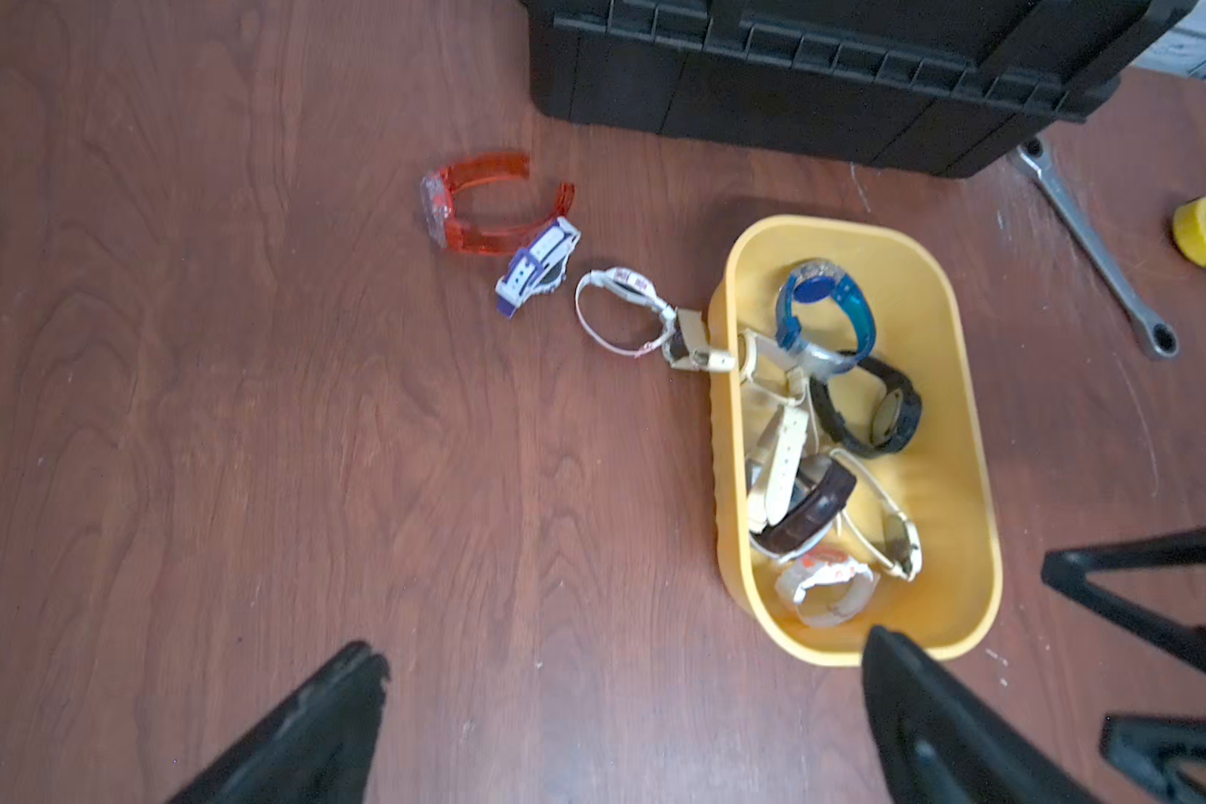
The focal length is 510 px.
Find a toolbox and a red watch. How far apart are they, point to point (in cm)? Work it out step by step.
Toolbox: pixel (875, 32), depth ~ 31.1 cm
Red watch: pixel (456, 232), depth ~ 32.2 cm
Offset in the image plane ~ 28.4 cm
Depth offset = 32.2 - 31.1 = 1.1 cm
Straight-line distance = sqrt(offset in the image plane**2 + depth offset**2) = sqrt(28.4**2 + 1.1**2) = 28.4 cm
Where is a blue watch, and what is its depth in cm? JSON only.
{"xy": [819, 280], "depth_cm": 36.7}
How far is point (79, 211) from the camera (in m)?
0.305
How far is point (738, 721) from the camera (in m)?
0.308
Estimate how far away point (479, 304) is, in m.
0.341
